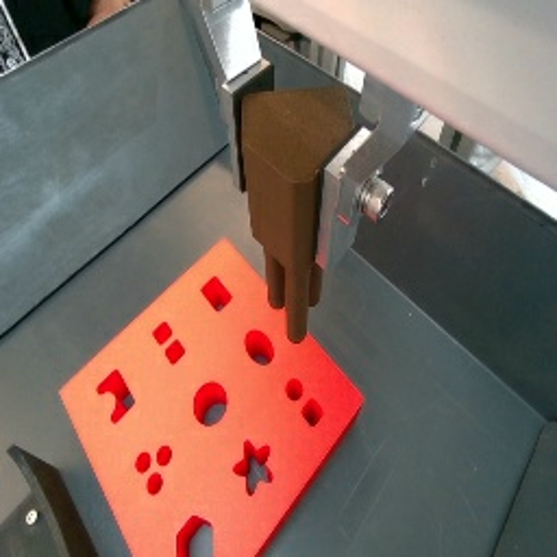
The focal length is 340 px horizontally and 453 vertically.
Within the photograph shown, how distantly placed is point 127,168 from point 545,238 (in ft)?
1.70

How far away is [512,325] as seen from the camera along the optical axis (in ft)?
1.17

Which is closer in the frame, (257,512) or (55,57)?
(257,512)

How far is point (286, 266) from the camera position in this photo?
0.458ft

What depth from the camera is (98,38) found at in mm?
488

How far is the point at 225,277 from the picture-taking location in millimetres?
411

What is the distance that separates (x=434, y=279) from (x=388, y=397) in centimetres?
11.9

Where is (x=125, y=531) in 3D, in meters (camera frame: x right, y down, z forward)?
(-0.130, 0.168, 0.297)

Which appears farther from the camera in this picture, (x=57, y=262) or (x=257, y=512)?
(x=57, y=262)

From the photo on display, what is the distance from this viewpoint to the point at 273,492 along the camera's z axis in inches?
12.07

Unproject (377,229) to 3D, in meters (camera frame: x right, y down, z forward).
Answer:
(0.136, -0.047, 0.437)

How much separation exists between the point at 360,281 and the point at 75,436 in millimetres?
376

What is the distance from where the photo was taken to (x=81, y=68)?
480 millimetres

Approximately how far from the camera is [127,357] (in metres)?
0.37

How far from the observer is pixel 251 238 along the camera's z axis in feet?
1.63

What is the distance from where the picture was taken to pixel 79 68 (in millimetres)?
479

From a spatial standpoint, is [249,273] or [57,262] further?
[57,262]

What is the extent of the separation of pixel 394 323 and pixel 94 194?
0.44 metres

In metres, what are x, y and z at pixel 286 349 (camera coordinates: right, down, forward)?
(0.015, 0.058, 0.368)

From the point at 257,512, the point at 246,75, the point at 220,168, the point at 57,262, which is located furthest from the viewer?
the point at 220,168

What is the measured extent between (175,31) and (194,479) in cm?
50.3

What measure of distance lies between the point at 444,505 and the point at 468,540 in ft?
0.09

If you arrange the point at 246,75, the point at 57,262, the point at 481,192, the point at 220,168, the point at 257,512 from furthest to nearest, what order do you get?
the point at 220,168
the point at 57,262
the point at 481,192
the point at 257,512
the point at 246,75
